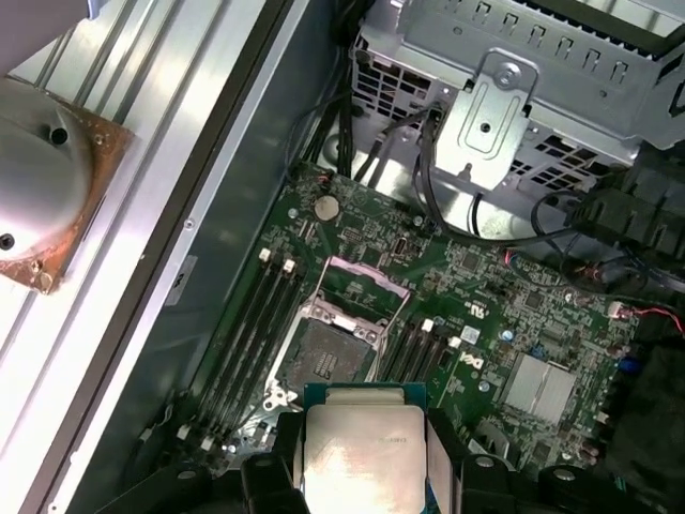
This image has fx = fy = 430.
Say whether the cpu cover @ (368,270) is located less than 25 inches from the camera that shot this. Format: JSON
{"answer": true}
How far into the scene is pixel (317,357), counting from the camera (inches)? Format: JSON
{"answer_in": 13.1}
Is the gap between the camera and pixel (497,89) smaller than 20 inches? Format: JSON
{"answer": true}
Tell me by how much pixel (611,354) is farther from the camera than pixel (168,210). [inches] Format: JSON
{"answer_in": 5.5}
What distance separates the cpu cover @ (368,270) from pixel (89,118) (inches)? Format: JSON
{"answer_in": 10.7}
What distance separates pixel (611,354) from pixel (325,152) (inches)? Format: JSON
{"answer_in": 11.1}
